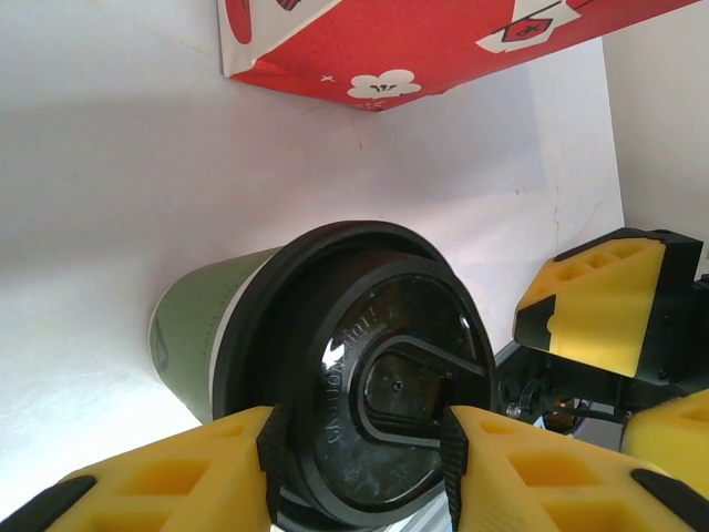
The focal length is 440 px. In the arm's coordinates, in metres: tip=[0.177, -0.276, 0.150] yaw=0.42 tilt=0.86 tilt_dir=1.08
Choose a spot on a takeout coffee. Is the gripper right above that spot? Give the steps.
Takeout coffee: pixel (377, 388)
Where the gripper would land: (338, 419)
Gap right in the image: about 0.014 m
Gap up in the image: about 0.005 m
Image right, in the arm's axes = (cos(yaw), sin(yaw)) = (cos(0.42), sin(0.42)) = (0.913, 0.408)
Image up, in the arm's axes = (-sin(yaw), cos(yaw)) = (-0.408, 0.913)
Move = gap right * image right + gap up * image up = 0.014 * (0.913, 0.408) + 0.005 * (-0.408, 0.913) = (0.011, 0.010) m
Goal = tip + move = (0.177, -0.276) + (0.011, 0.010) = (0.188, -0.266) m
Length of the move = sqrt(0.011^2 + 0.010^2) = 0.015 m
Lined up (within 0.02 m)? 0.015 < 0.02, so yes
